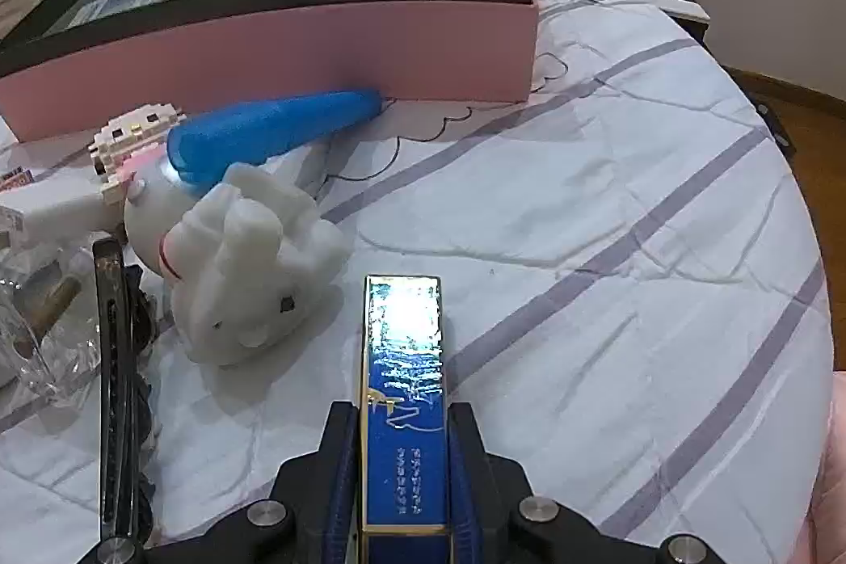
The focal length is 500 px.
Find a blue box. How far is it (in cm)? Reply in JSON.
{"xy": [404, 534], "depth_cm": 9.3}
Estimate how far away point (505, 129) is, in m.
0.18
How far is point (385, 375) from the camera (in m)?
0.11
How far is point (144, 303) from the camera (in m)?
0.15
